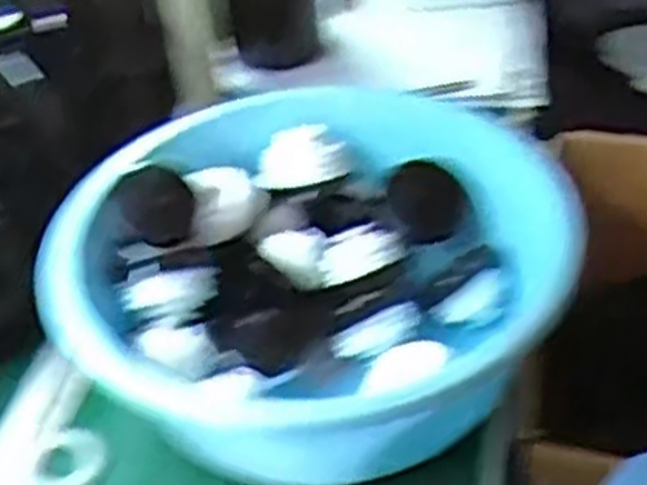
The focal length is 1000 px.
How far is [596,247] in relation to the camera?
3.282 ft

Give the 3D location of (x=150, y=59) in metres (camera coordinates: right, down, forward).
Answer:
(-0.179, -0.190, 1.047)

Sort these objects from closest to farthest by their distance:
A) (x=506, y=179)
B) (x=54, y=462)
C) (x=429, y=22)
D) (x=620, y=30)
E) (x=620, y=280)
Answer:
(x=54, y=462)
(x=506, y=179)
(x=620, y=280)
(x=620, y=30)
(x=429, y=22)

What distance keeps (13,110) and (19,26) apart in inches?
2.91

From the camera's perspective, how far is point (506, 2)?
3.976 feet

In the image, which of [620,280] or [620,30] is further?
[620,30]

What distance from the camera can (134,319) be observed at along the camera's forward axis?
75.7 cm

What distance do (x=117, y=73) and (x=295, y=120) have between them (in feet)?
0.805

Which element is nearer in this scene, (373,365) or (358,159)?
(373,365)

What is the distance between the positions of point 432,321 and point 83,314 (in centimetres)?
27.4

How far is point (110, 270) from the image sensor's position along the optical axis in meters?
0.752

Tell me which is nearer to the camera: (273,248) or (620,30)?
(273,248)

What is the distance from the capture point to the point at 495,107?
1071 millimetres

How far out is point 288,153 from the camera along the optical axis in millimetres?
847

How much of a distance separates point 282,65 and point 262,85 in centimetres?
6.1

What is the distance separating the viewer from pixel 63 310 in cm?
65.9

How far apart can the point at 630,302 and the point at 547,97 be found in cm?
23.9

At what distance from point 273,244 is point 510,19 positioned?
1.890 ft

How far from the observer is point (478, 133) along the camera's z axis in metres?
0.830

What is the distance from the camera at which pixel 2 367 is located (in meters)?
0.858

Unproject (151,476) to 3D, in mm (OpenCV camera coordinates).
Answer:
(-122, 167, 719)

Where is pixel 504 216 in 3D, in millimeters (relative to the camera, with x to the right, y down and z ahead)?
(152, -22, 831)

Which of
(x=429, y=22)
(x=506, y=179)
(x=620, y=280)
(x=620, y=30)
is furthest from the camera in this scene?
(x=429, y=22)
